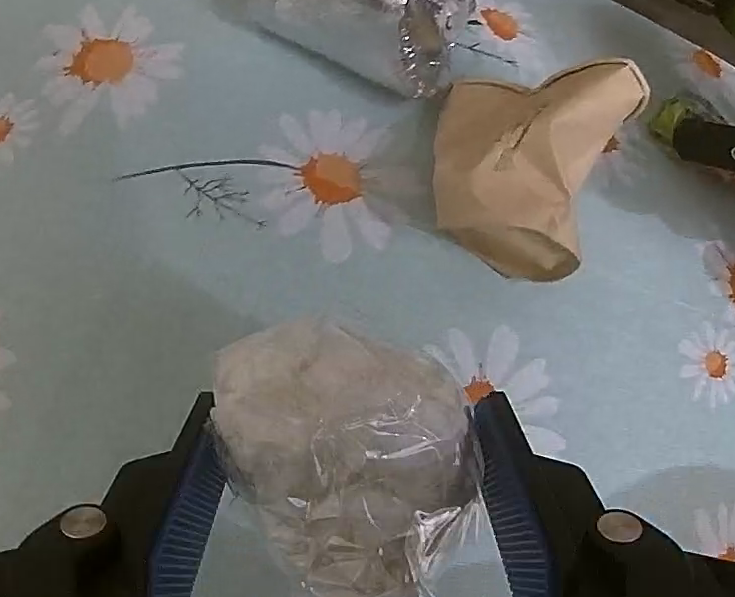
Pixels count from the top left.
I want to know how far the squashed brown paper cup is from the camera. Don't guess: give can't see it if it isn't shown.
Roughly 0.182m
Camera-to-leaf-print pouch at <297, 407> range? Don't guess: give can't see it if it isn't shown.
can't see it
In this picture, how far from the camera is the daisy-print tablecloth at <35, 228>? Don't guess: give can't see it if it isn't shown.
Roughly 0.186m
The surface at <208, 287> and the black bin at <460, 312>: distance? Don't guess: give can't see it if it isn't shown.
can't see it
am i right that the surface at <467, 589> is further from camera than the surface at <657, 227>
No
